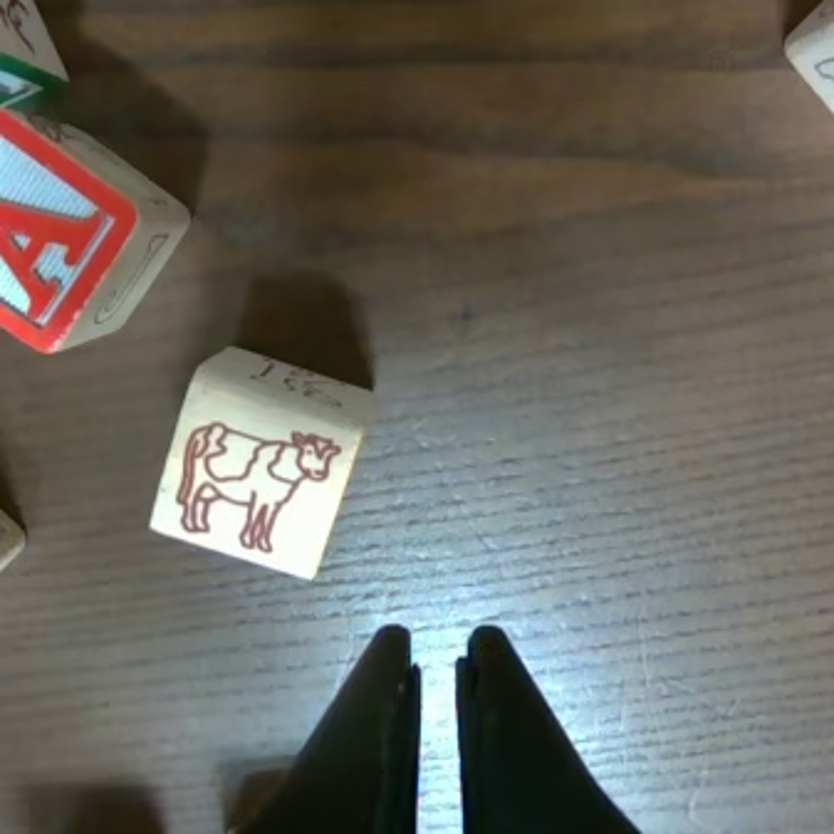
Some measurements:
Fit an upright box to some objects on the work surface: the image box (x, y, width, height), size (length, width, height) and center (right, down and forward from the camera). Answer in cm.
- wooden alphabet block: [151, 349, 223, 230]; [3.2, 3.0, 3.1]; [-2.7, 0.5, 15.1] cm

